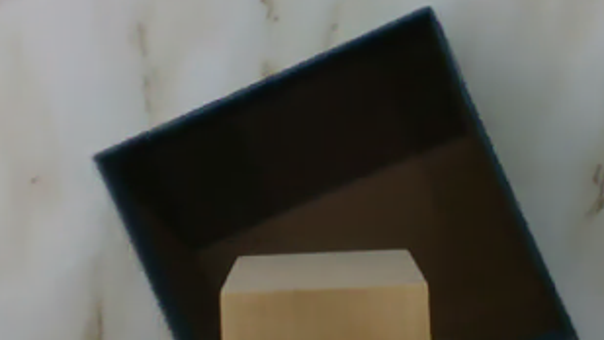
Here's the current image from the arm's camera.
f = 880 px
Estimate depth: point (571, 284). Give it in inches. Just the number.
16.5
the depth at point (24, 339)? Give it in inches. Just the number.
17.3
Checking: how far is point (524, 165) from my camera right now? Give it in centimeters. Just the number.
41.3
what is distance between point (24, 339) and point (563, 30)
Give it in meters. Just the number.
0.296
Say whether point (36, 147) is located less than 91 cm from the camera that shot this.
yes
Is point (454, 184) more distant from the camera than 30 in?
no
